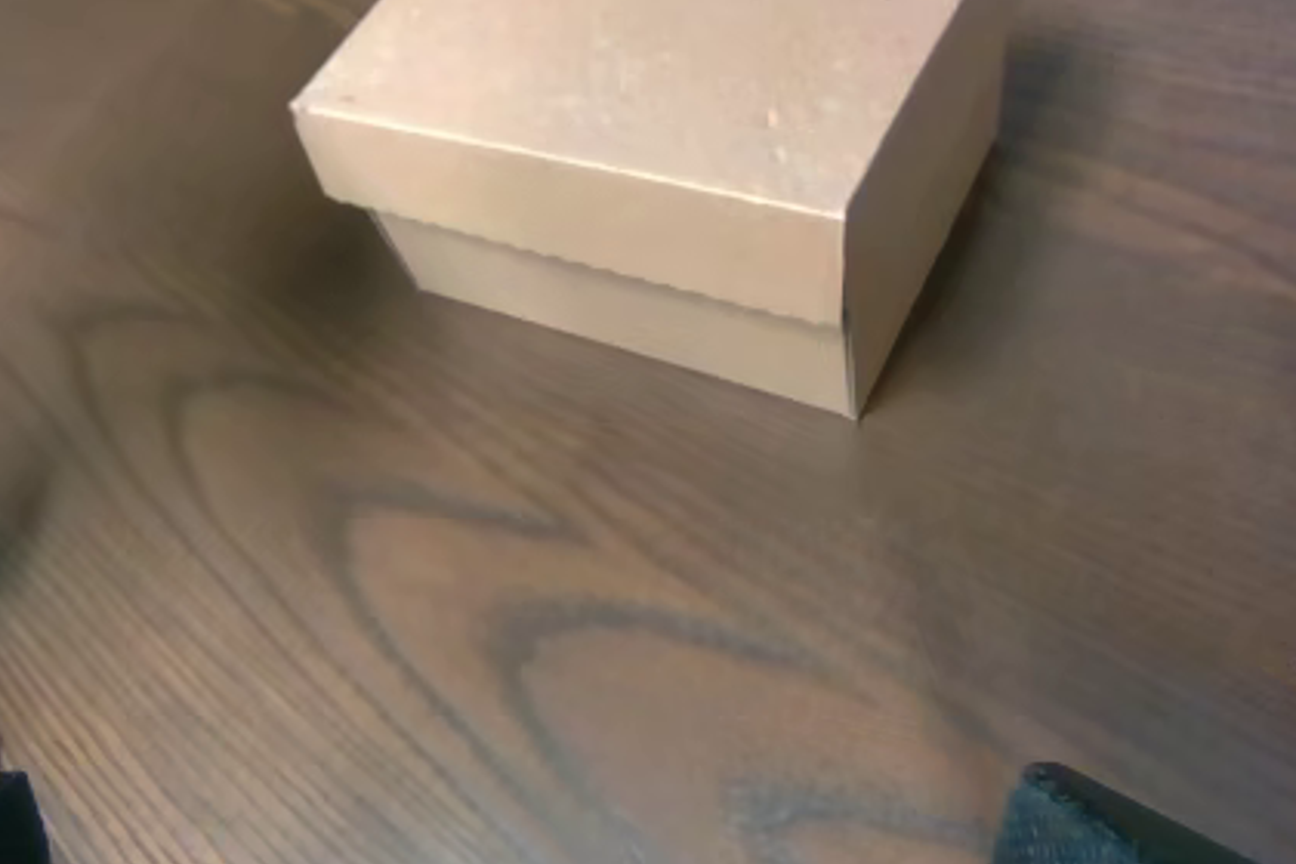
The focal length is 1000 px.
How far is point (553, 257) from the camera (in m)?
0.322
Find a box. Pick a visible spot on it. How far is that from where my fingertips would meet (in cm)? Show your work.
Where the fingertips would meet: pixel (510, 844), depth ≈ 9.5 cm
Box: pixel (649, 121), depth ≈ 28.4 cm
Forward = object depth - fingertip depth = 28.4 - 9.5 = 18.9 cm
Right of the fingertips ≈ 3.9 cm
Down from the fingertips ≈ -13.6 cm
Distance = √(forward² + right² + down²) = √(18.9² + 3.9² + (-13.6)²) = 23.6 cm
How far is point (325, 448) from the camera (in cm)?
40.4
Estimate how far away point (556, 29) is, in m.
0.318
